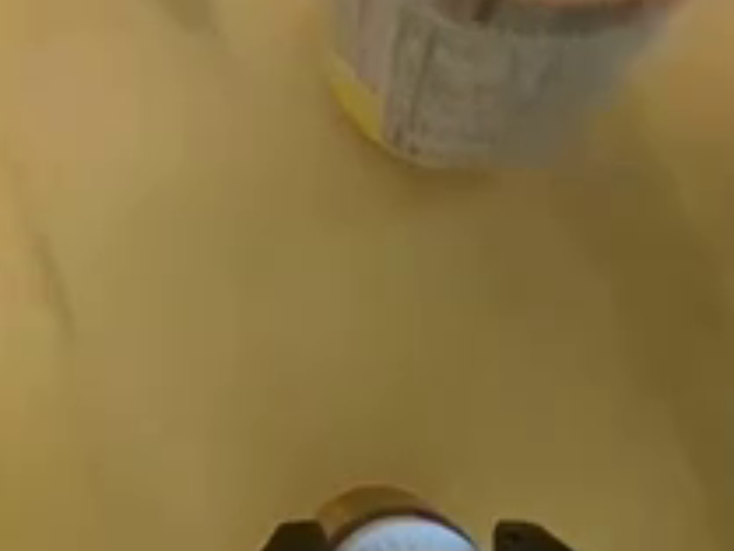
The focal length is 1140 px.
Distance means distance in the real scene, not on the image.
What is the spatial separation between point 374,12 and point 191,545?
0.073 m

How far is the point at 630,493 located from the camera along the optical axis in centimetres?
14.1

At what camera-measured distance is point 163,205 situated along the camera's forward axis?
143 millimetres

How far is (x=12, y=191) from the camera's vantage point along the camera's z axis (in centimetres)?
14.3

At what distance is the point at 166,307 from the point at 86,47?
1.34 inches

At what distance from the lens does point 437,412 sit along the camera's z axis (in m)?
0.141

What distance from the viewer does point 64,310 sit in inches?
5.57

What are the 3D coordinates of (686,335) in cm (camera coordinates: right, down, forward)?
(4.0, 0.8, 14.3)

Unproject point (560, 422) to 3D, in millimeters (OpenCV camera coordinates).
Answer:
(24, 18, 142)

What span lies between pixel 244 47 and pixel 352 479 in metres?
0.056

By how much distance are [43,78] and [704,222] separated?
8.4 cm

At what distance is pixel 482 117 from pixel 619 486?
5.4cm

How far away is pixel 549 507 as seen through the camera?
0.462 feet

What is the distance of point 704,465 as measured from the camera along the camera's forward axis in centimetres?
14.2

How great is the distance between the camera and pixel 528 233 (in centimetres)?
14.4

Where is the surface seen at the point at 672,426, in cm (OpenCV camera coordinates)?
(3.8, 1.9, 14.2)

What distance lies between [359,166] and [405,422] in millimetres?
32

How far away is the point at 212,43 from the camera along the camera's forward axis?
14.5cm
